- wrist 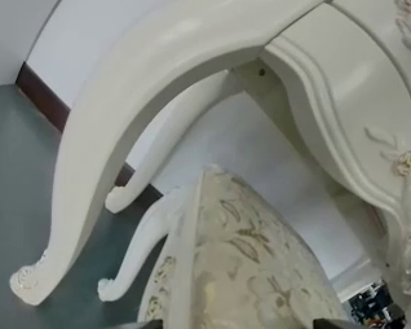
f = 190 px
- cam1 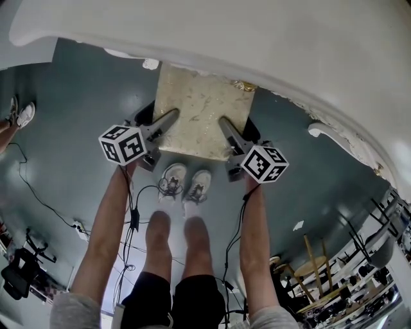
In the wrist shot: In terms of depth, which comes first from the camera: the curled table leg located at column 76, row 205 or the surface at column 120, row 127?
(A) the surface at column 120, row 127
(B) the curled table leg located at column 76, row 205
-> A
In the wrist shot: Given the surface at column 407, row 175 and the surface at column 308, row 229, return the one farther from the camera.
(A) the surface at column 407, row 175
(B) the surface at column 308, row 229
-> B
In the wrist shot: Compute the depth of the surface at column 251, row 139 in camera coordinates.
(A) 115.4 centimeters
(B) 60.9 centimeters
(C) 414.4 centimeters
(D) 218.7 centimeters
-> B
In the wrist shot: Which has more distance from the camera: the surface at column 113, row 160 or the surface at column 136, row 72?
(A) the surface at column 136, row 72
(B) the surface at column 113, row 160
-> B
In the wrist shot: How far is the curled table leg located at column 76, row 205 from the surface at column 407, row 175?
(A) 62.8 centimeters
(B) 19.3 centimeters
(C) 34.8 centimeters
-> C
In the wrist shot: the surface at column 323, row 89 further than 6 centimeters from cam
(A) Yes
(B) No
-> A
